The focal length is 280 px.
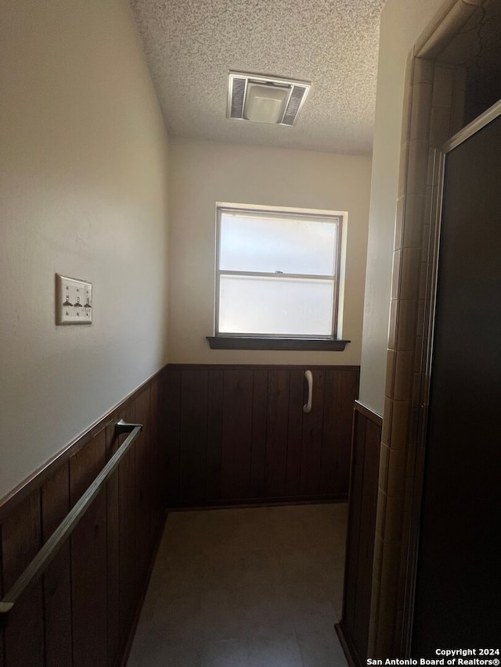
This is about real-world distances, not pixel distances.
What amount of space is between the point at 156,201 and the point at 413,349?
1.46 m

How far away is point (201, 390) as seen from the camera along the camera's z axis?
2.02 metres

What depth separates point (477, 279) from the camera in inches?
29.4

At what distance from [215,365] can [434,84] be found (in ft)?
5.70

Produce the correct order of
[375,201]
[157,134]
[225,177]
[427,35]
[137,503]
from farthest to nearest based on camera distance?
[225,177], [157,134], [137,503], [375,201], [427,35]

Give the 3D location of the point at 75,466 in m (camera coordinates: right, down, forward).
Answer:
(-0.46, 0.35, 0.74)

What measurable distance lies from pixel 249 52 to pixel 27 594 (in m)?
1.92

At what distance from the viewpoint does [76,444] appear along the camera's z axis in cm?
73

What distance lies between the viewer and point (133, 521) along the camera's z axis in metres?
1.26

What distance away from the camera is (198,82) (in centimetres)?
142

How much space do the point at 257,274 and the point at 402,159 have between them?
1.29 metres

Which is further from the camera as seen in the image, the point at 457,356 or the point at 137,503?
the point at 137,503

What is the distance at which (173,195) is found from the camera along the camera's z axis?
194 cm

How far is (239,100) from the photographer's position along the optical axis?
1.53m

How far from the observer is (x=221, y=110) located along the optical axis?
1624 millimetres

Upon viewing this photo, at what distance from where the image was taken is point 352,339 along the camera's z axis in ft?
7.05

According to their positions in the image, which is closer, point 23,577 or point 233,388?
point 23,577

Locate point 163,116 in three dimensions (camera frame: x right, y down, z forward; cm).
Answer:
(-52, -130, 170)

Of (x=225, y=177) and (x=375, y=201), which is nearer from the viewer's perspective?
(x=375, y=201)

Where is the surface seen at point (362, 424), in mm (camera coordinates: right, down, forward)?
(464, 375, 1166)

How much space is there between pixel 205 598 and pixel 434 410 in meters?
1.43

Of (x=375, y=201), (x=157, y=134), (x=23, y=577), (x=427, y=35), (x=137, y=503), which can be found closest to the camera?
(x=23, y=577)

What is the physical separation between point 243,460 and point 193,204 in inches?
73.2
